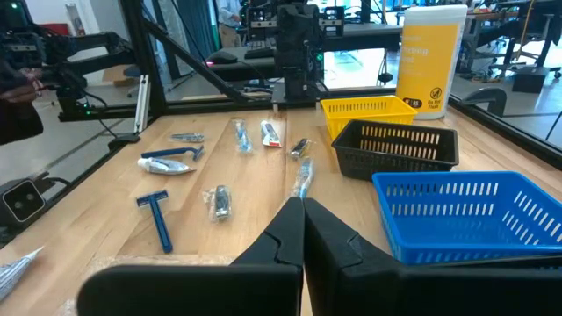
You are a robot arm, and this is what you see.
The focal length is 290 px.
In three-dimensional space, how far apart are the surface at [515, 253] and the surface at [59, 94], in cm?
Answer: 93.1cm.
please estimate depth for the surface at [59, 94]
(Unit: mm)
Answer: 723mm.
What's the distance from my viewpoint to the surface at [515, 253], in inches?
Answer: 8.4in.
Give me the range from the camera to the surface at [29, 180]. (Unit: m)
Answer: 0.372m.
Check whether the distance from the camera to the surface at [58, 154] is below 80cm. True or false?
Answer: True.
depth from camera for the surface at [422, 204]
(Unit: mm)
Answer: 315mm.
